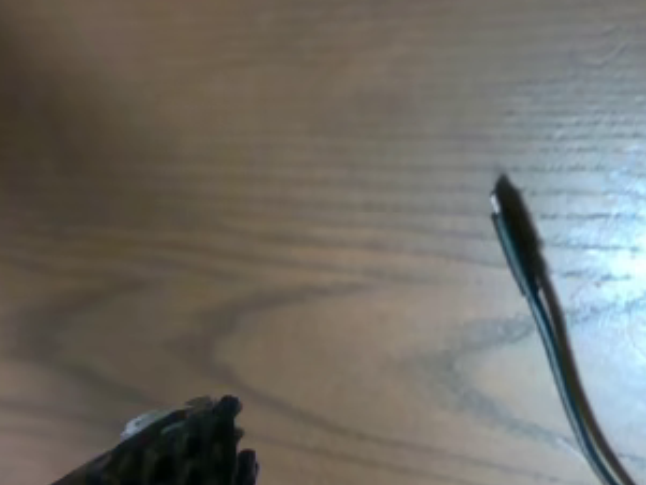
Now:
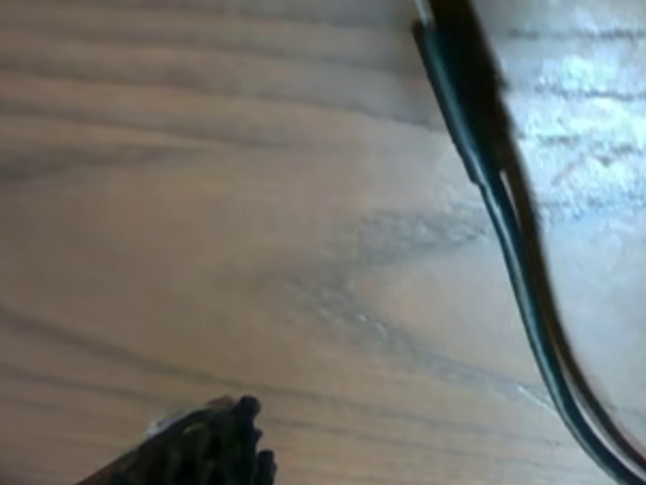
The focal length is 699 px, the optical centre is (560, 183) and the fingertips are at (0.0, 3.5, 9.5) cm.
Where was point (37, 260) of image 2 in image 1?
[277, 354]
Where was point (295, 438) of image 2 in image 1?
out of view
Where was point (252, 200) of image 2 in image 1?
[403, 313]
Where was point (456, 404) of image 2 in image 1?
[521, 454]
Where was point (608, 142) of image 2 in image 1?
[598, 274]
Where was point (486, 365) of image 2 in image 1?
[539, 423]
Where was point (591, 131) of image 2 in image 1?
[588, 268]
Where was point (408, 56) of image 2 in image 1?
[491, 230]
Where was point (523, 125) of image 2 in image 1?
[554, 266]
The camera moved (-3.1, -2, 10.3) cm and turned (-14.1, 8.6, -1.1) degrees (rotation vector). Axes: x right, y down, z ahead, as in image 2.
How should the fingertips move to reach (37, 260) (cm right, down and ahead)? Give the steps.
In image 1: (277, 354)
Lens distortion: small
Corrected for the turn = (277, 354) rotated by (14.1, -8.6, 1.1) degrees = (155, 178)
Parallax in x = 155 - 37 = 118 px
Pixels from centre = 155 - 560 = -405 px
Depth = (focal length · move right - pixels from centre · move ahead) / parallax = (699 · (-3.1) - (-405) · 10.3) / 118 = (-2166.9 - (-4171.5)) / 118 = 2004.6 / 118 = 17.0 cm
Right of the camera ≈ -12.9 cm
Down from the camera ≈ 1.9 cm
Offset = (right, down, depth) - fingertips = (-12.9, 1.9, 17.0) - (0.0, 3.5, 9.5) = (-12.9, -1.6, 7.5) cm
Between the fingers? no
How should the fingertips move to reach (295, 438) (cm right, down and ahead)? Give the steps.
In image 1: out of view, so can't triangulate
Estimated depth ≈ 19.1 cm
Right of the camera = (x - centre x) · depth / focal length = (295 - 560) · 19.1 / 699 = -7.2 cm
Down from the camera = (y - centre y) · depth / focal length = (438 - 183) · 19.1 / 699 = 7.0 cm
Offset = (right, down, depth) - fingertips = (-7.2, 7.0, 19.1) - (0.0, 3.5, 9.5) = (-7.2, 3.5, 9.6) cm
Between the fingers? no
